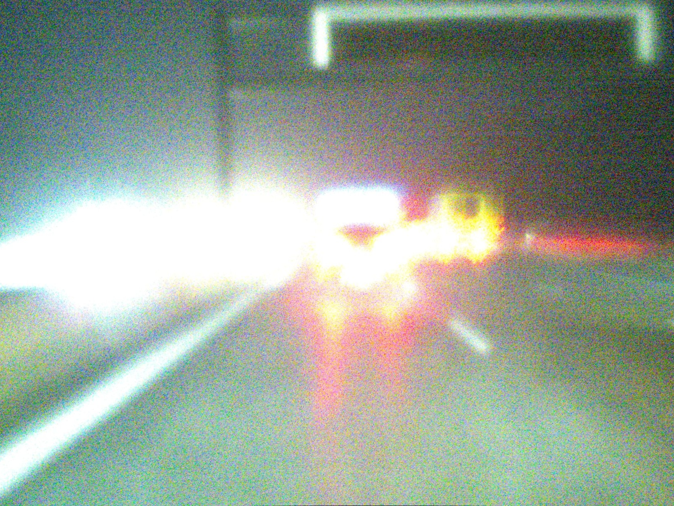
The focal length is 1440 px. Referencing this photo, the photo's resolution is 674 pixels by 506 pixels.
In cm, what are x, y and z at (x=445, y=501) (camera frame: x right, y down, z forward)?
(61, 137, 804)

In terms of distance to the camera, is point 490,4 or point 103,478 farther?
point 490,4

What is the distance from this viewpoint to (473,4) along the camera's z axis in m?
53.9

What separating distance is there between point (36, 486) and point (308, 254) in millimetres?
21746

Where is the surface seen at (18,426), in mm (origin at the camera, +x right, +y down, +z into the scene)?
(-2447, 1318, 11126)

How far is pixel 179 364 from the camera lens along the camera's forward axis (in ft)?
53.2

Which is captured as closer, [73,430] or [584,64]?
[73,430]

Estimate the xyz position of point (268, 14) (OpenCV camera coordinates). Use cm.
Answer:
(-259, -892, 5433)

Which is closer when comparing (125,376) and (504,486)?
(504,486)

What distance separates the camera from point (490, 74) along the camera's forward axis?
178 feet

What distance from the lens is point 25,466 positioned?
30.3 feet

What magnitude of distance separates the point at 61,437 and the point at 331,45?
146 feet

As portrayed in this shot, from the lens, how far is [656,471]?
9.02 metres

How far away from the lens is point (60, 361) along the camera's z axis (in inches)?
595

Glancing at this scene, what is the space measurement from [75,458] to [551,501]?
329 cm

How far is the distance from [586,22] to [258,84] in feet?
41.1

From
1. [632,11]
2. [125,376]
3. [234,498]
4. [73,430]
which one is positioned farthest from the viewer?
[632,11]

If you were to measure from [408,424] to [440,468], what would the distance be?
203 centimetres

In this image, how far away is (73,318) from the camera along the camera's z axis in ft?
54.5

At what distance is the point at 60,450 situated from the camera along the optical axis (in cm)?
986

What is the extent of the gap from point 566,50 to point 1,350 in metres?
43.5

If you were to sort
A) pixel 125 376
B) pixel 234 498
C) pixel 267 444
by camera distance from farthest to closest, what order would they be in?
pixel 125 376, pixel 267 444, pixel 234 498

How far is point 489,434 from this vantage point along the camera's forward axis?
35.3ft
